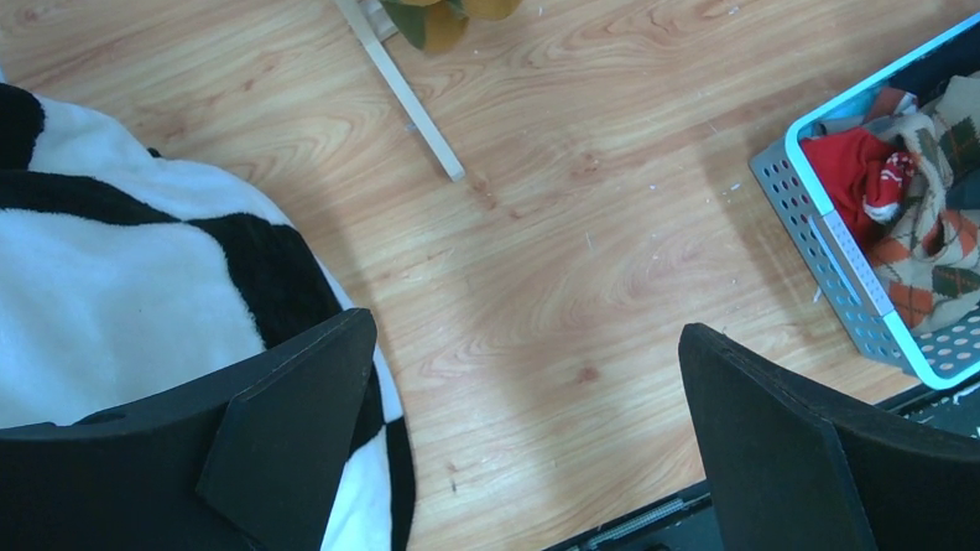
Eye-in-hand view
Query: After going 60 millimeters forward, am I still short of the blue basket at (952, 353)?
Result: Yes.
Query: Exercise: find the lateral displacement from the fingertips to the blue basket at (952, 353).
Result: 306 millimeters right.
